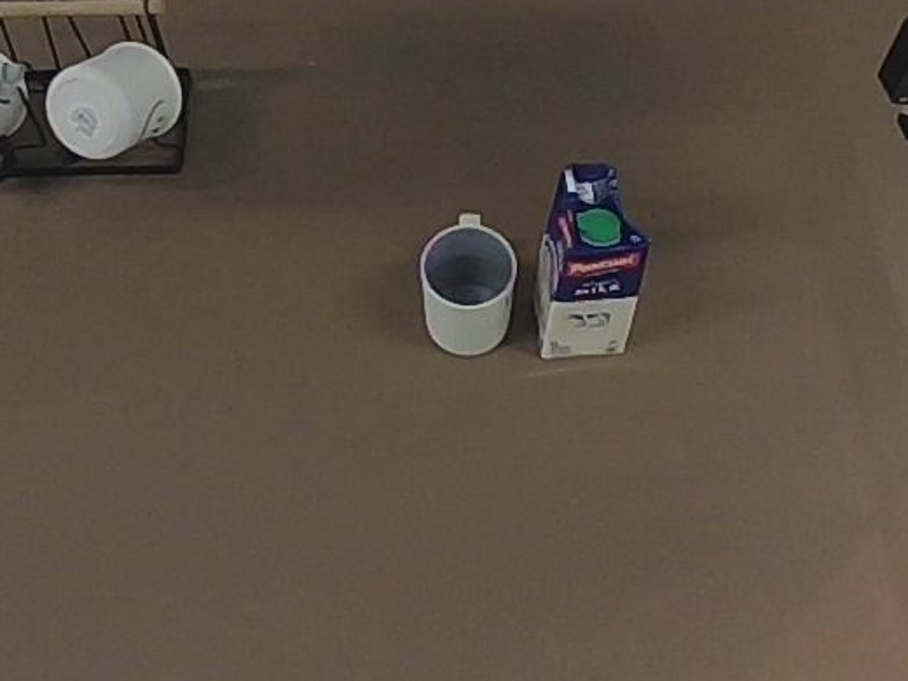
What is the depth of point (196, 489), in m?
0.895
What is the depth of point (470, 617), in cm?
83.9
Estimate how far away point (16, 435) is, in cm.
91.8
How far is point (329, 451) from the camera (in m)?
0.918
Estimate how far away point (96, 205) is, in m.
1.060
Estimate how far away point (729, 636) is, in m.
0.836
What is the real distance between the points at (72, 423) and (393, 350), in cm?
28.3
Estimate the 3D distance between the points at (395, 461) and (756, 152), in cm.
49.3
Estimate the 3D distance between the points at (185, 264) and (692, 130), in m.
0.534
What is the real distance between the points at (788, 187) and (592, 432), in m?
0.342
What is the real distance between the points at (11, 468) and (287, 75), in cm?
48.4
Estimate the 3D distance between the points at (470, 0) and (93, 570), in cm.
71.4
